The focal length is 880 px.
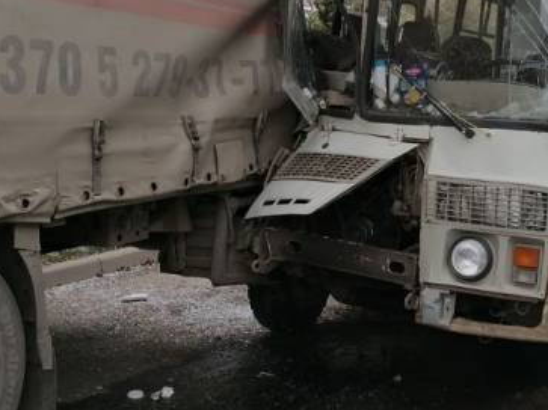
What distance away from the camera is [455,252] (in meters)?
4.23

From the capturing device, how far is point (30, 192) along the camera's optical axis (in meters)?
3.53

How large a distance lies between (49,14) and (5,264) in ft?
3.37

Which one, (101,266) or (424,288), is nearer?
(424,288)

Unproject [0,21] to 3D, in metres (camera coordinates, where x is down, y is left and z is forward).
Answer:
(-0.68, 1.00, 3.32)

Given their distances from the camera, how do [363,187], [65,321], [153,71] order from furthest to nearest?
[65,321]
[363,187]
[153,71]

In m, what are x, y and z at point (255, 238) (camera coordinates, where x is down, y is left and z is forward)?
(0.18, 0.09, 4.87)

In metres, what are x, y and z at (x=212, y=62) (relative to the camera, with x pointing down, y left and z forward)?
(-0.72, 0.31, 4.43)

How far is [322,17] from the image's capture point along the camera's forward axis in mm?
5330

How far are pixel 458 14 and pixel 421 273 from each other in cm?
136

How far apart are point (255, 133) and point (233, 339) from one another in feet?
6.41

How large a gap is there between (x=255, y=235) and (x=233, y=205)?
0.68 ft

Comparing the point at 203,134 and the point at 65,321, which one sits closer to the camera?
the point at 203,134

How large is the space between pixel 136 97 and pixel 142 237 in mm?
862

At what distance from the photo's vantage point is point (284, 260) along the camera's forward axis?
16.0 feet

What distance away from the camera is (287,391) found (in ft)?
17.0

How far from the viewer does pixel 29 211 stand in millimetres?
3537

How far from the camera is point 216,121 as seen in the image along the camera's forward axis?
453 cm

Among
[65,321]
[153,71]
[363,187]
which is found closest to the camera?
[153,71]

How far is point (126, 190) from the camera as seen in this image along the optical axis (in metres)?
4.00

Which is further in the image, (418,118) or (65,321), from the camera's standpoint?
(65,321)

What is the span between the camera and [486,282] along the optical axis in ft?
13.7

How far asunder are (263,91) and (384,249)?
110cm
